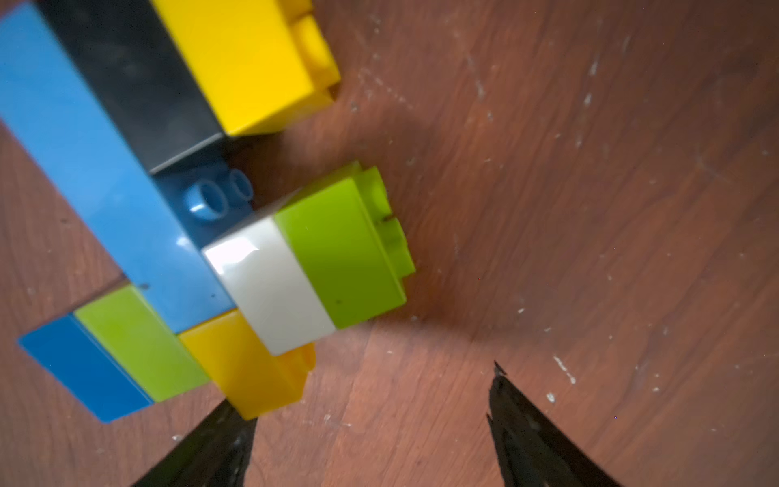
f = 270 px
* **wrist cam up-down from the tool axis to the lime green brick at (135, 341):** Up by 3 centimeters.
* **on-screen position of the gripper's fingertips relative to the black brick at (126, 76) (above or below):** Below.
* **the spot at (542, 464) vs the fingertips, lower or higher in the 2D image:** Lower.
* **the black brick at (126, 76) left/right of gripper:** Left.
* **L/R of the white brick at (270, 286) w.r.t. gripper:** Left.
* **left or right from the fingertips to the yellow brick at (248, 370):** Left.
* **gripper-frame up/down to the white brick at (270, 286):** Up by 5 centimeters.
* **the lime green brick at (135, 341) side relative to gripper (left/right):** Left.
